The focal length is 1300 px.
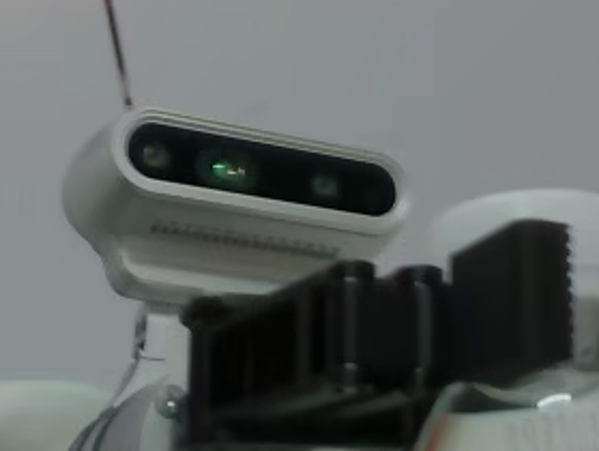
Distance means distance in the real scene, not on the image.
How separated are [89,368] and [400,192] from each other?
0.486 metres

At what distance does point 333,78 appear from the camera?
791mm

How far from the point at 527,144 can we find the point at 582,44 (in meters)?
0.068

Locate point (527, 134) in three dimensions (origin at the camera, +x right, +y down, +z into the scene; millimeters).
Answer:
(139, -55, 807)

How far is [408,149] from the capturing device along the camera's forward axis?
80.0cm

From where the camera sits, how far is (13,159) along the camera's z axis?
774mm

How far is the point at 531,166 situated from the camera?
2.654 feet

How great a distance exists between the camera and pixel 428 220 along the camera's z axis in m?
0.802

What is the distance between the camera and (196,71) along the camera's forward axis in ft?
2.568

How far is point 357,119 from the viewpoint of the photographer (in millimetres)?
795

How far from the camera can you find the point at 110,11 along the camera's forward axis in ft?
2.541

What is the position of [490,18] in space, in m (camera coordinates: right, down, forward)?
(0.114, -0.123, 0.798)

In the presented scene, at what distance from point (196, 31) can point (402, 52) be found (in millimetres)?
124

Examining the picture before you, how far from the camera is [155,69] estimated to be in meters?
0.780

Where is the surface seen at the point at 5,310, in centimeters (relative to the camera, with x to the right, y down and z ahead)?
(-17.7, 5.1, 77.9)
